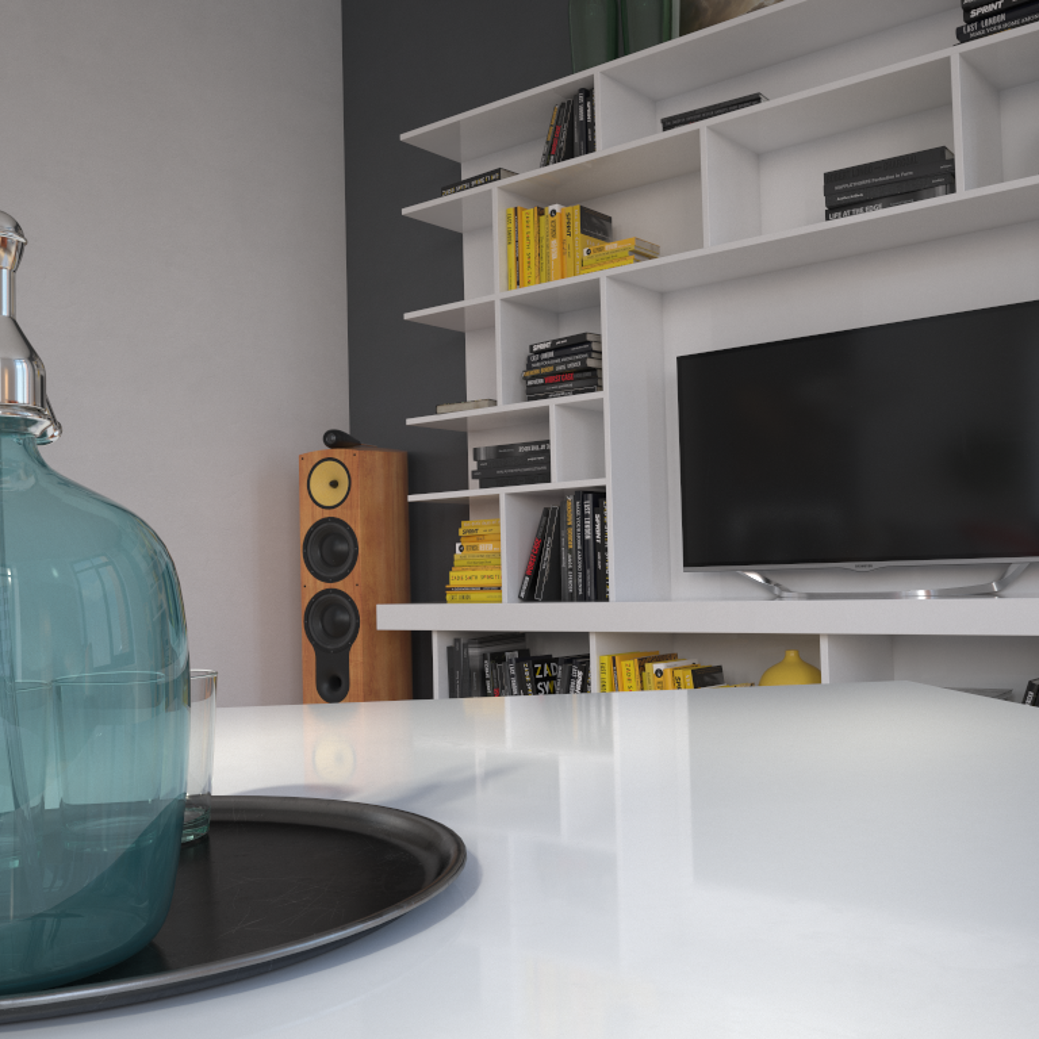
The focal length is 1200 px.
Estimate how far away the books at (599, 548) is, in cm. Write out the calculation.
Edge pixels: (599, 496), (601, 601)
Actual size: about 31.4 cm
Apparent size = sqrt((601 - 599)^2 + (601 - 496)^2) = 105 px
Distance = focal length * actual size / apparent size = 1200 * 31.4 / 105 = 358.9 cm
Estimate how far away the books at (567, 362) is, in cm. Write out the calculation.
Edge pixels: (527, 366), (601, 360)
Actual size: about 23.1 cm
Apparent size = sqrt((601 - 527)^2 + (366 - 360)^2) = 74 px
Distance = focal length * actual size / apparent size = 1200 * 23.1 / 74 = 374.6 cm
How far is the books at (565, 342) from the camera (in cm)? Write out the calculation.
Edge pixels: (529, 349), (601, 335)
Actual size: about 22.5 cm
Apparent size = sqrt((601 - 529)^2 + (349 - 335)^2) = 73 px
Distance = focal length * actual size / apparent size = 1200 * 22.5 / 73 = 369.9 cm
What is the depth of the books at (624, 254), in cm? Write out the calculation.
Edge pixels: (583, 255), (658, 248)
Actual size: about 22.5 cm
Apparent size = sqrt((658 - 583)^2 + (255 - 248)^2) = 75 px
Distance = focal length * actual size / apparent size = 1200 * 22.5 / 75 = 360.0 cm
